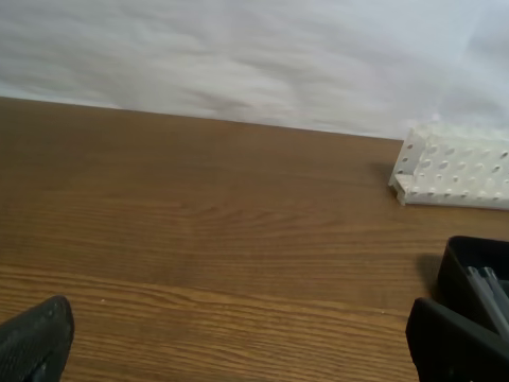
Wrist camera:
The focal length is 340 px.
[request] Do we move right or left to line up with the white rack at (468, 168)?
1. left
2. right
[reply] 2
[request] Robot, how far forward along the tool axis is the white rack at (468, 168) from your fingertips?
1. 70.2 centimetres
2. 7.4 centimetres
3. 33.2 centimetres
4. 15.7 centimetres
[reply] 3
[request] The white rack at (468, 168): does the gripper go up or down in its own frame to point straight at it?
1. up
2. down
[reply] 2
